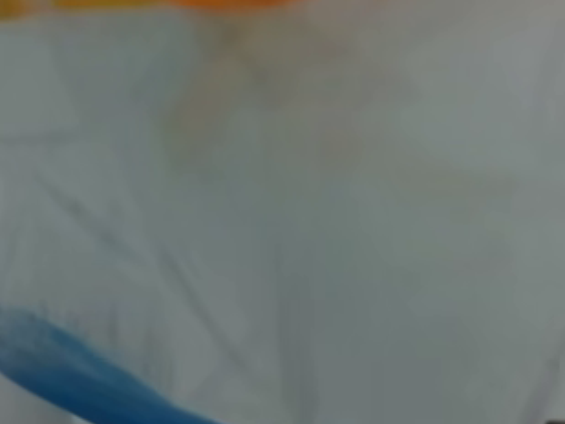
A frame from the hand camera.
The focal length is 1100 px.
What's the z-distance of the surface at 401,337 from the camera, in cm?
Roughly 26.8 centimeters from the viewpoint.

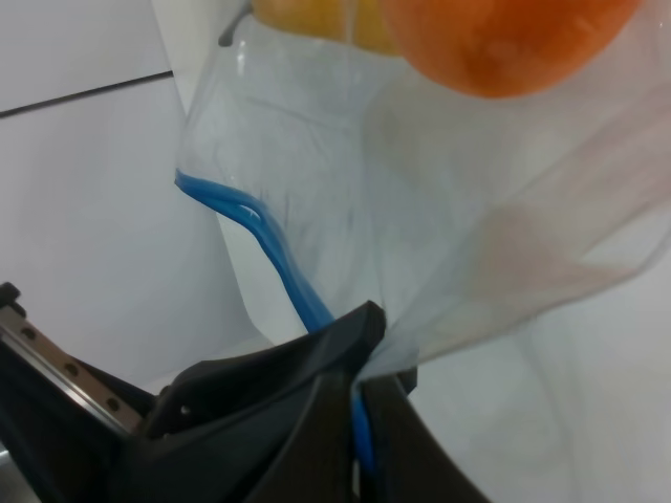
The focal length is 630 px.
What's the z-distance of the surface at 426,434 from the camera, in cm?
Roughly 9.3 centimeters from the viewpoint.

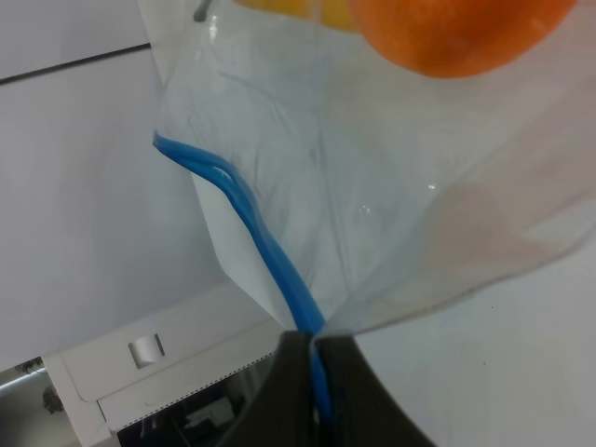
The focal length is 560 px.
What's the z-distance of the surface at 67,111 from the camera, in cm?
Roughly 69.5 centimeters from the viewpoint.

